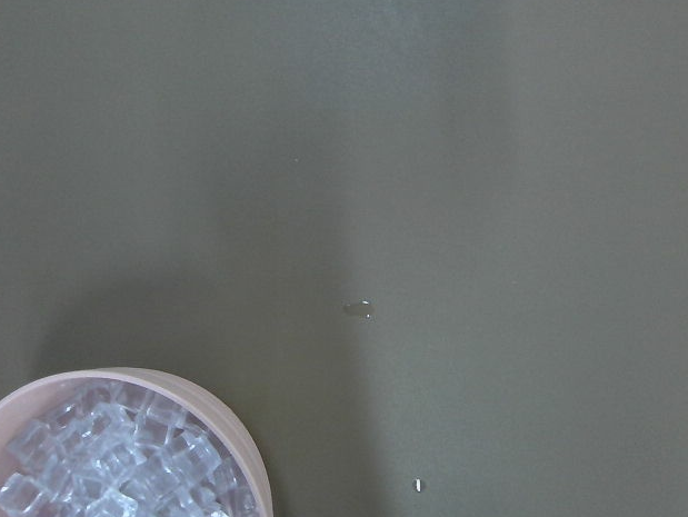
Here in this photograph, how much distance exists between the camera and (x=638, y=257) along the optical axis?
0.351 meters

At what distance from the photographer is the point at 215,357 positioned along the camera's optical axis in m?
0.384

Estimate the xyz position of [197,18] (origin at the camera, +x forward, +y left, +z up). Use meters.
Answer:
(0.373, 0.107, 0.174)

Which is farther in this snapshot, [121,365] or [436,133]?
[121,365]

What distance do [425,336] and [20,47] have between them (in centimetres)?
37.3

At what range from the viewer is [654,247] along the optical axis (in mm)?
349

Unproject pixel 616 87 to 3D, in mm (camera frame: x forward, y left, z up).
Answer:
(347, -184, 116)

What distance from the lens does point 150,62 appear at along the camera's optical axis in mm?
378

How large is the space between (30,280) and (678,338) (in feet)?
1.558

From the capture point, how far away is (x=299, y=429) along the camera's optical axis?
14.99 inches

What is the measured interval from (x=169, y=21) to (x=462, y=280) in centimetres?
28.4

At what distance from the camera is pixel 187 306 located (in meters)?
0.385

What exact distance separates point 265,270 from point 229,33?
0.173 meters

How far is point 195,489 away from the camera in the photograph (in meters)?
0.330

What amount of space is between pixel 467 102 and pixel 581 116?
7.7 centimetres

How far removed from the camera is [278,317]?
37.8 cm

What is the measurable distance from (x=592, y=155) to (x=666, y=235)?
0.073 m

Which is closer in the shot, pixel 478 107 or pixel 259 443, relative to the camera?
pixel 478 107

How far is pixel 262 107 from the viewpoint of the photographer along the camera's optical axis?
37.1cm

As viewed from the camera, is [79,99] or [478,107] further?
[79,99]

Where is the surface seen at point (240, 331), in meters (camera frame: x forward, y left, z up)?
(0.381, 0.077, -0.055)
